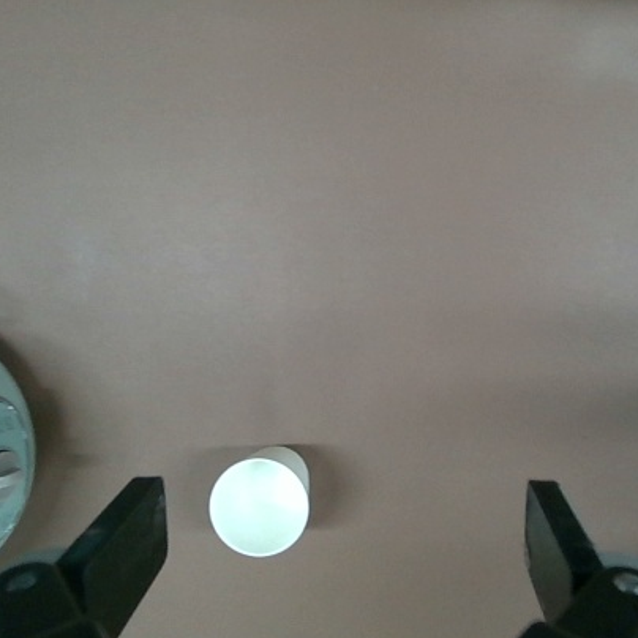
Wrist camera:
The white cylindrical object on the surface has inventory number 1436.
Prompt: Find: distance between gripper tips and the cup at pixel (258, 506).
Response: Estimated at 34.8cm.

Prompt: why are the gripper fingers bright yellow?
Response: They're black, not yellow.

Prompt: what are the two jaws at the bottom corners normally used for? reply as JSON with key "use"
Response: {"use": "gripping and holding objects"}

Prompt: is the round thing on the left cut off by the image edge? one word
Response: Yes

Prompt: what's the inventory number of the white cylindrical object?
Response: 1436

